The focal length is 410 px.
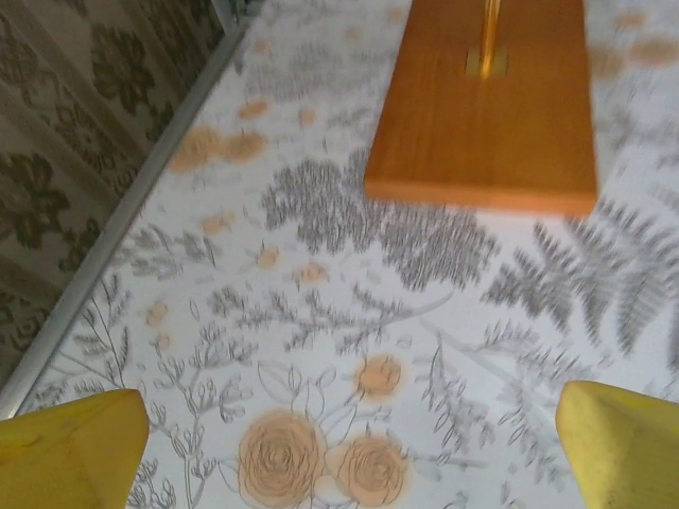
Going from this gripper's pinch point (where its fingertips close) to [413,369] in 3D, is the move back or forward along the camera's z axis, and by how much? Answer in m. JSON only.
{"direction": "forward", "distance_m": 0.098}

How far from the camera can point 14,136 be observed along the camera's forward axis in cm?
27.0

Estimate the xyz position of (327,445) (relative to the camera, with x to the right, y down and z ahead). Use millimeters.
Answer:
(-7, 84, 181)

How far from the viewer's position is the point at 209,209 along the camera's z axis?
268 millimetres

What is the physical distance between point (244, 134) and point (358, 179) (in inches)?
3.97

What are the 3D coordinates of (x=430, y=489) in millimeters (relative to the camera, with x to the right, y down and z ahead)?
(35, 95, 166)

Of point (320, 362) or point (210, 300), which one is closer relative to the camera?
point (320, 362)

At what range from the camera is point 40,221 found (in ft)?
0.959

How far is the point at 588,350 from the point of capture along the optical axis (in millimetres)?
182

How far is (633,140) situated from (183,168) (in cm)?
28.7

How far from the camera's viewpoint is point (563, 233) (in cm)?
21.3

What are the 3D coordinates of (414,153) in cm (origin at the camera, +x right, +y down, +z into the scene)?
(4.1, -5.9, 23.7)

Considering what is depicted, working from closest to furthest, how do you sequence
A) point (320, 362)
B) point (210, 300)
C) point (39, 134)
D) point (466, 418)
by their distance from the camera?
point (466, 418) → point (320, 362) → point (210, 300) → point (39, 134)

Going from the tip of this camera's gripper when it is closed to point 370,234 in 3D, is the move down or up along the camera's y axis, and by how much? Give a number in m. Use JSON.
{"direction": "up", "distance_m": 0.046}

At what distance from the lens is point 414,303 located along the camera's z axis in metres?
0.208

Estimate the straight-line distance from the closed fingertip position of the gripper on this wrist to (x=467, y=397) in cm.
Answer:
10.6

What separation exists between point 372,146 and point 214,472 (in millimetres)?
189

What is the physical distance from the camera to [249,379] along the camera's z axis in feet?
0.667

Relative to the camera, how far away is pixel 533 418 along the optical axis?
0.565 feet

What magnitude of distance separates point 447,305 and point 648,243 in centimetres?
10.4

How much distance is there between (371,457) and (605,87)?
262mm

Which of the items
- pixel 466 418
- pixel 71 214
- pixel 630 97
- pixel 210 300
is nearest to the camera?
pixel 466 418

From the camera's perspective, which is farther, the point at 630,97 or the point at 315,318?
the point at 630,97

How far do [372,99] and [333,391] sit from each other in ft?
0.669

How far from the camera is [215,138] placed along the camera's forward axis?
304mm

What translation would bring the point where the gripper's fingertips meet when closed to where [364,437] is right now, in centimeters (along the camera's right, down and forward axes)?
(0.8, 4.5, 8.7)

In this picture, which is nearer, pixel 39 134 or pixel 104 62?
pixel 39 134
